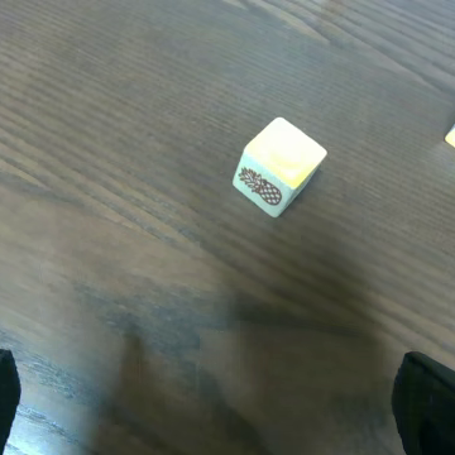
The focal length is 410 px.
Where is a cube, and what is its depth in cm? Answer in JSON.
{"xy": [282, 157], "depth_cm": 18.4}
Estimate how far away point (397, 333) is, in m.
0.189
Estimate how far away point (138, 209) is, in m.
0.198
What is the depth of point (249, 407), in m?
0.167
